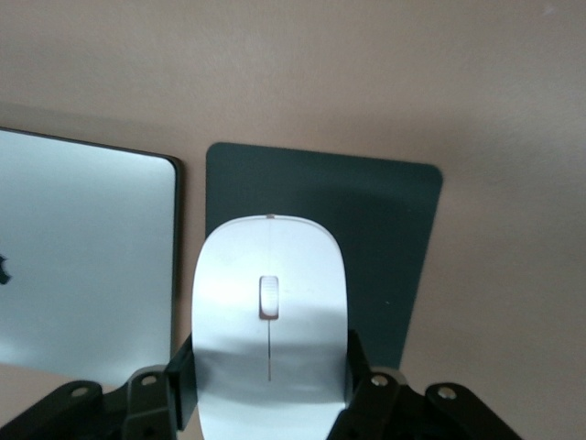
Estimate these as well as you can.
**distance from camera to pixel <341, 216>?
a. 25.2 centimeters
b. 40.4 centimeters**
a. 25.2 centimeters

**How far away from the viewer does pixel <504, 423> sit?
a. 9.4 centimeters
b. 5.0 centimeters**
a. 9.4 centimeters

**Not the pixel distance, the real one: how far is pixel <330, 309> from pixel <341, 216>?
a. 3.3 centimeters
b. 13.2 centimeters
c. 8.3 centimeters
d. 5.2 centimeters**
b. 13.2 centimeters

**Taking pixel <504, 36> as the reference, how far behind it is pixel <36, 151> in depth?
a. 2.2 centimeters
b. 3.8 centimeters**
b. 3.8 centimeters

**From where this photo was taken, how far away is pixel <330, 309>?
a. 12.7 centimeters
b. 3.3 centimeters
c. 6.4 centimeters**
a. 12.7 centimeters

